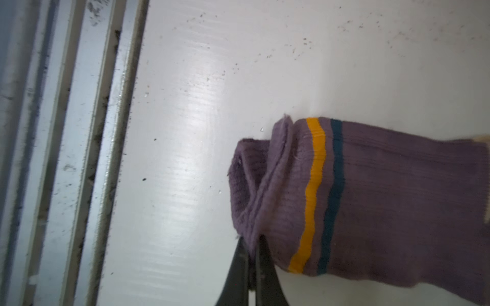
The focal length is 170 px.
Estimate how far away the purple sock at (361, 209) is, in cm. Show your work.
Actual size ≈ 10.1 cm
Opposite edges: (353, 279), (372, 126)
Apparent size = √((372 − 353)² + (279 − 126)²) = 154 px
Depth = focal length × actual size ÷ apparent size = 170 × 10.1 ÷ 154 = 11.1 cm
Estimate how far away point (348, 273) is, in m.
0.119
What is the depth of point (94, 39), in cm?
12.7
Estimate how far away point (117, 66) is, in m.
0.127
